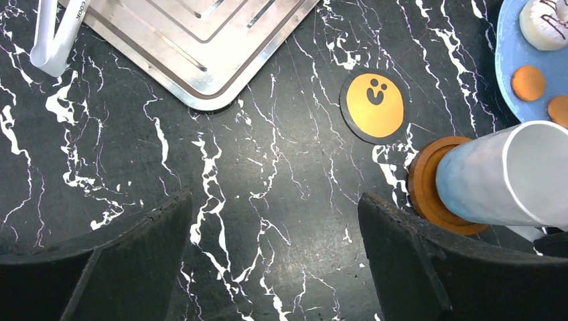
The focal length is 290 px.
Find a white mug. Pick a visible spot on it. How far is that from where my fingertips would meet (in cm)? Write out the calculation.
Where the fingertips would meet: at (274, 197), depth ≈ 14.9 cm
White mug: at (502, 174), depth ≈ 23.0 cm
Forward = object depth - fingertip depth = 23.0 - 14.9 = 8.1 cm
Right of the fingertips ≈ 18.2 cm
Down from the fingertips ≈ -0.9 cm
Total distance = sqrt(forward^2 + right^2 + down^2) = sqrt(8.1^2 + 18.2^2 + (-0.9)^2) = 19.9 cm
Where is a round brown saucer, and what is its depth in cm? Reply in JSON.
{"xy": [433, 210], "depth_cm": 30.9}
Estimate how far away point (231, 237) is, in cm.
30.1
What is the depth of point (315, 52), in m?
0.33
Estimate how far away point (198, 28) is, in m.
0.32
